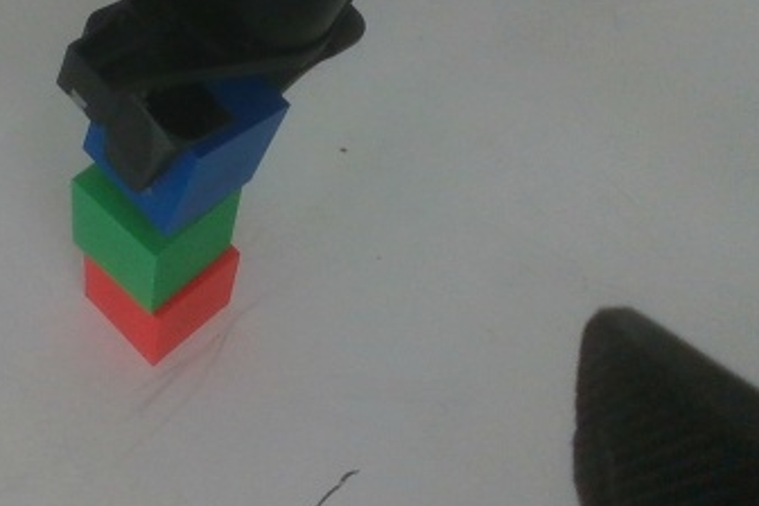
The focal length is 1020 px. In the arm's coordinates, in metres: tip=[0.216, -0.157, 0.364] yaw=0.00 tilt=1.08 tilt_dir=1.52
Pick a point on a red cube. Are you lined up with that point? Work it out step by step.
Red cube: pixel (177, 321)
Going straight down, the gripper lands: below the image
Offset right in the image ≈ -0.011 m
Offset up in the image ≈ 0.187 m
Image right, in the arm's axes = (cos(yaw), sin(yaw)) = (cos(0.00), sin(0.00)) = (1.000, 0.000)
Image up, in the arm's axes = (-sin(yaw), cos(yaw)) = (0.000, 1.000)
Move = offset right · image right + offset up · image up = -0.011 · (1.000, 0.000) + 0.187 · (0.000, 1.000) = (-0.011, 0.187) m
Target = tip + move = (0.216, -0.157) + (-0.011, 0.187) = (0.205, 0.030) m
Distance to move = √((-0.011)² + 0.187²) = 0.187 m
Lined up (within 0.02 m)? 0.187 ≥ 0.02, so no
